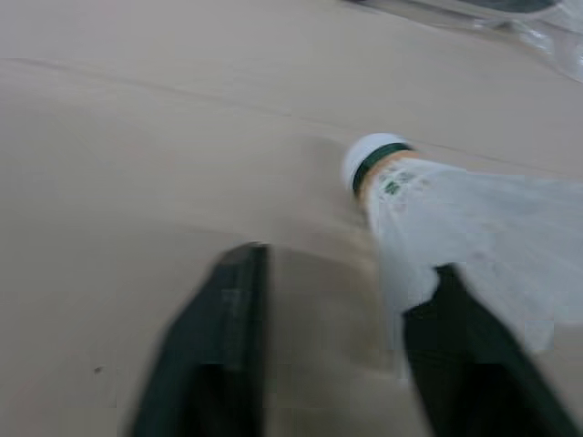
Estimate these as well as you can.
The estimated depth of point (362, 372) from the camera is 8.5 cm.
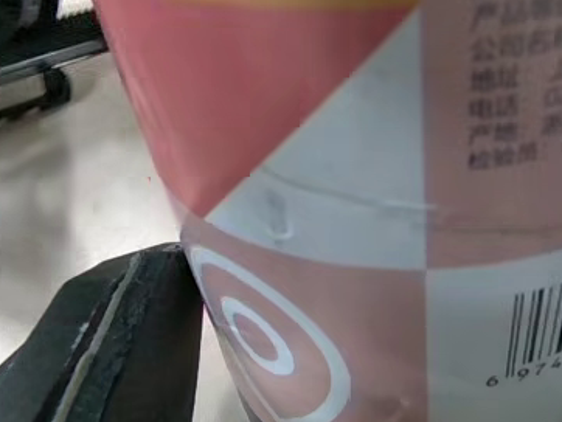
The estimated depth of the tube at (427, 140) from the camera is 4.8 cm.
